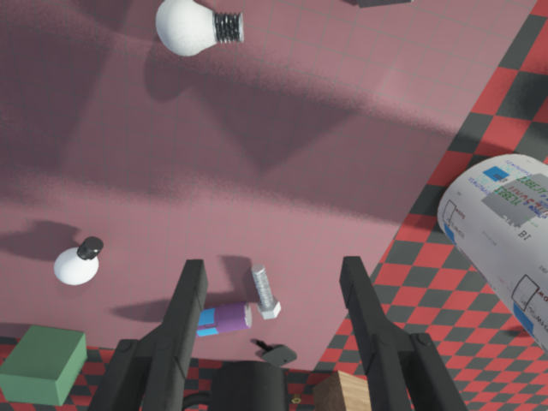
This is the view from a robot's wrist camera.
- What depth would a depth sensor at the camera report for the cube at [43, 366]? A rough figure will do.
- The scene depth at the cube at [43, 366] is 23 cm.
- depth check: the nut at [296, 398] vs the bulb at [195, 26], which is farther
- From the camera's viewpoint, the farther of the nut at [296, 398] and the bulb at [195, 26] is the nut.
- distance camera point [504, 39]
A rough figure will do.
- Looking through the camera, point [504, 39] is about 14 cm away.
